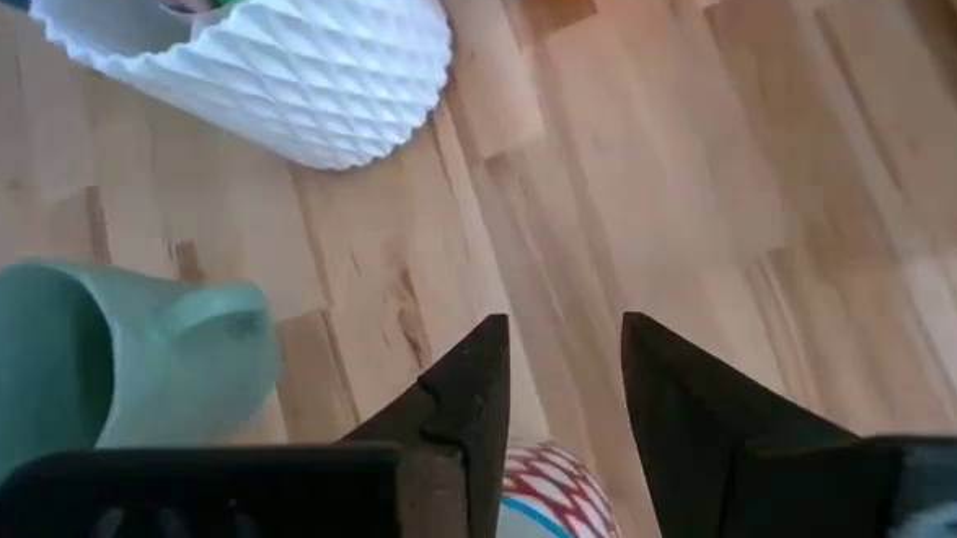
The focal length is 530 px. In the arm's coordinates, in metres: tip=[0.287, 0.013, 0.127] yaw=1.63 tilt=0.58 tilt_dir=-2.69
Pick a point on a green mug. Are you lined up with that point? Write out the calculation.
Green mug: at (136, 356)
Where the gripper would land: (619, 338)
Gap right in the image ≈ -0.164 m
Gap up in the image ≈ -0.006 m
Image right, in the arm's axes = (cos(yaw), sin(yaw)) = (cos(1.63), sin(1.63)) = (-0.059, 0.998)
Image up, in the arm's axes = (-sin(yaw), cos(yaw)) = (-0.998, -0.059)
Move = gap right × image right + gap up × image up = -0.164 × (-0.059, 0.998) + (-0.006) × (-0.998, -0.059) = (0.016, -0.163) m
Goal = tip + move = (0.287, 0.013) + (0.016, -0.163) = (0.303, -0.150) m
Distance to move = √(0.016² + (-0.163)²) = 0.164 m
Lined up (within 0.02 m)? 0.164 ≥ 0.02, so no
